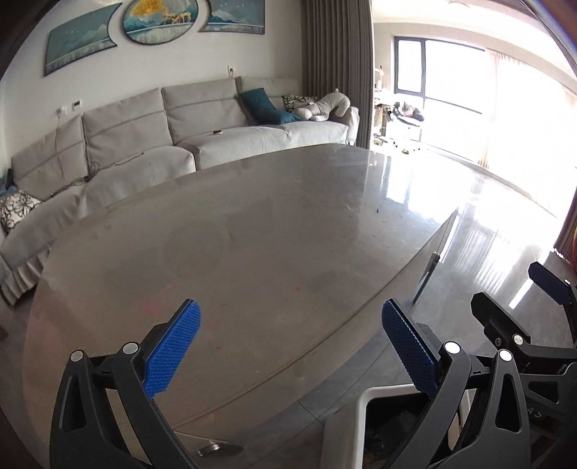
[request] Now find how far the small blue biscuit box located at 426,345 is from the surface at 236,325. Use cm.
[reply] No small blue biscuit box in this image.
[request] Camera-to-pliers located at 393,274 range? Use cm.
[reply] Not in the image.
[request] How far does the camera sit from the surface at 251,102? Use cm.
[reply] 174.2
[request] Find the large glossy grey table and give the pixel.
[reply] 252,235
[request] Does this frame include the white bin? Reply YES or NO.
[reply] YES.
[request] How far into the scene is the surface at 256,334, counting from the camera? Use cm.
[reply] 22.5
